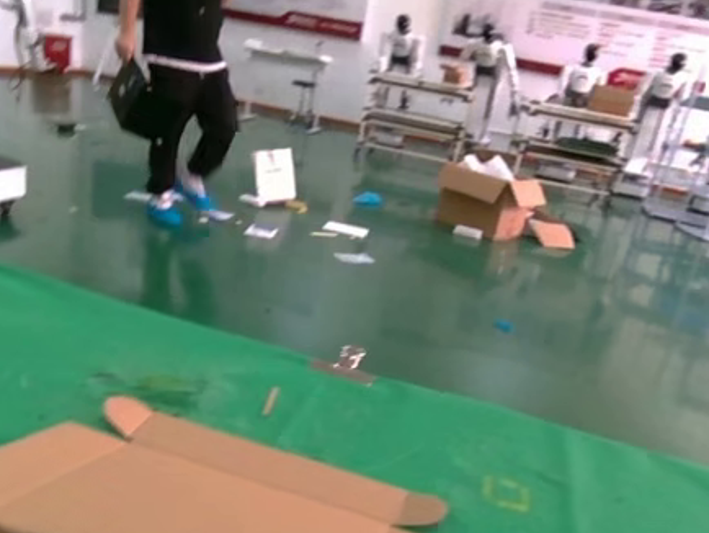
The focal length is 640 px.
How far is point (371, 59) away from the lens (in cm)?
688.6

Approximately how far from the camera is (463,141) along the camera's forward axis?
6475 mm

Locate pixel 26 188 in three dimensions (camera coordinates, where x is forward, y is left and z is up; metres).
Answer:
(3.681, 1.886, 0.446)

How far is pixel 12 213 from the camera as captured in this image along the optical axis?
326.7 cm

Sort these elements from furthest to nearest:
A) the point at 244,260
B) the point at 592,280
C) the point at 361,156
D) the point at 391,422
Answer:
1. the point at 361,156
2. the point at 592,280
3. the point at 244,260
4. the point at 391,422

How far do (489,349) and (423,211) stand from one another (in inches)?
81.38

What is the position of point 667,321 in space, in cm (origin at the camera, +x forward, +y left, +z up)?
(379.6, -185.4, -32.6)

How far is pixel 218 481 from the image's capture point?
486 millimetres

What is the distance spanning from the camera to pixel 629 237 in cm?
530.1

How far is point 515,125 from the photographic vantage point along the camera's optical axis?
650.3cm

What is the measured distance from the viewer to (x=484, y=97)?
6.718 m

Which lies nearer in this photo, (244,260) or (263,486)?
(263,486)

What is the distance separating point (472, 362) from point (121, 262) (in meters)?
1.660

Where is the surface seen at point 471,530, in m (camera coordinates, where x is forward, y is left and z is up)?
(0.497, -0.093, -0.211)

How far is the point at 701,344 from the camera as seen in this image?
140.41 inches

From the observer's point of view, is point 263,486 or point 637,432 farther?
point 637,432

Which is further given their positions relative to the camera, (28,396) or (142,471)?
(28,396)

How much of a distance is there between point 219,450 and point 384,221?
3911 mm

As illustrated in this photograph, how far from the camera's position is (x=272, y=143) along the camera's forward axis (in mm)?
5817

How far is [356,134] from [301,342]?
4.989 m

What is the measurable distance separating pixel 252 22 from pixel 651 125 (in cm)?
421.8

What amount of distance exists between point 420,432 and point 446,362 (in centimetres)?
209.3

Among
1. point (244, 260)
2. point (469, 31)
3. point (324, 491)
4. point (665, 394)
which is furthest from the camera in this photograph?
point (469, 31)
